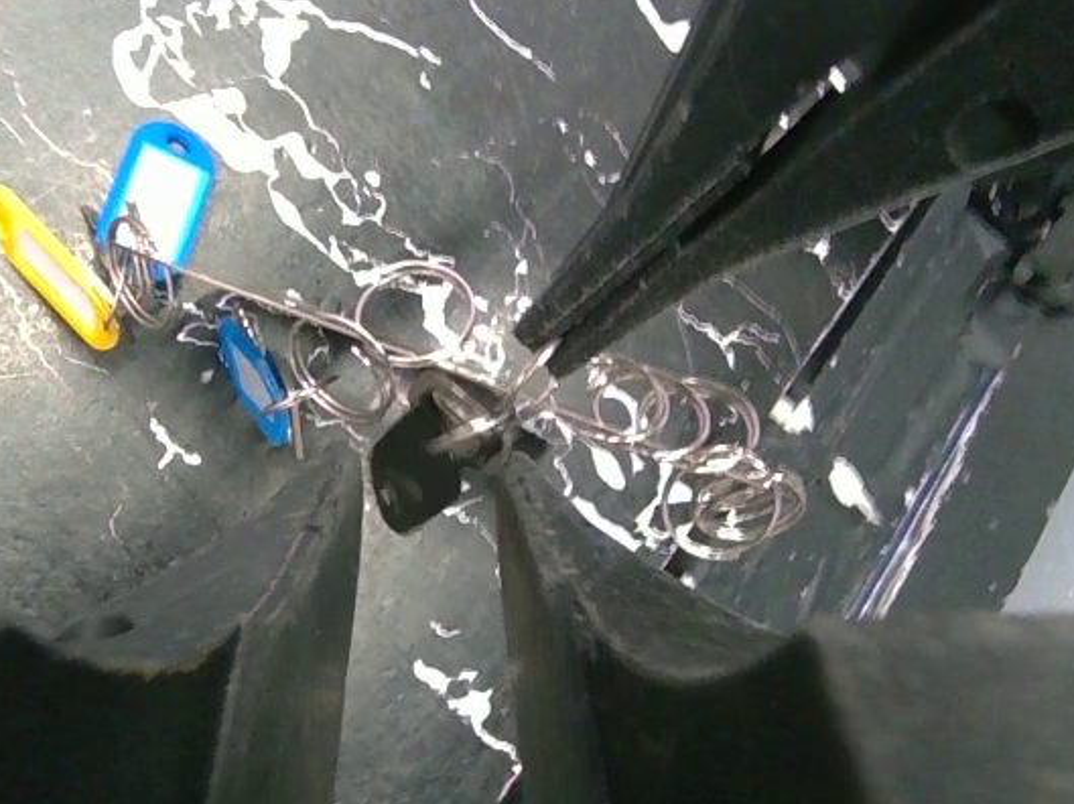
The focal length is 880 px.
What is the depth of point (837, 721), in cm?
3.4
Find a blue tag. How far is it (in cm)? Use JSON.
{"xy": [254, 372], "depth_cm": 22.5}
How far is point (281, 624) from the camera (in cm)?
8.4
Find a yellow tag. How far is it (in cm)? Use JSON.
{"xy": [70, 285], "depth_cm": 20.9}
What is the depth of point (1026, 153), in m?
0.10
